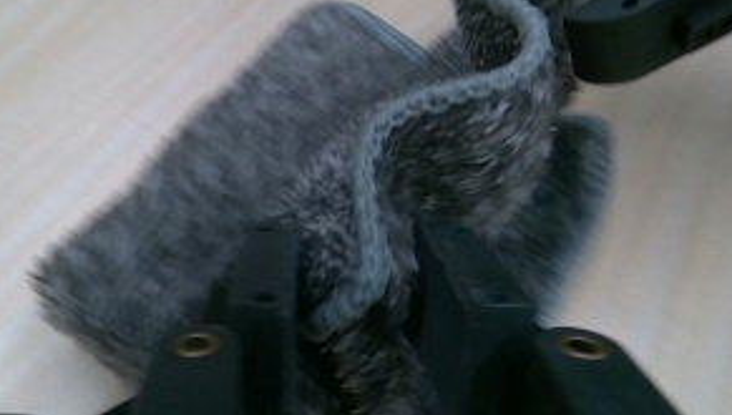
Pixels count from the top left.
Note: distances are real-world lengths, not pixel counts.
What is the Euclidean distance between point x=215, y=11 and point x=122, y=320? around 0.146 meters
How much is the distance from point x=272, y=408 to point x=330, y=262? around 0.026 meters
Depth-wise, point x=122, y=320 or point x=18, y=320: which comes first? point x=122, y=320
what's the real distance point x=109, y=343 to point x=18, y=320 around 0.044 meters
Is point x=272, y=408 in front of point x=215, y=11, as seen from the camera? yes
Does point x=109, y=343 fall at a range of less than 0.2 meters from the camera? yes
Could you estimate how far point x=703, y=192 is from the camera? around 0.216 meters
What depth does the camera see point x=330, y=262 at? around 0.091 meters
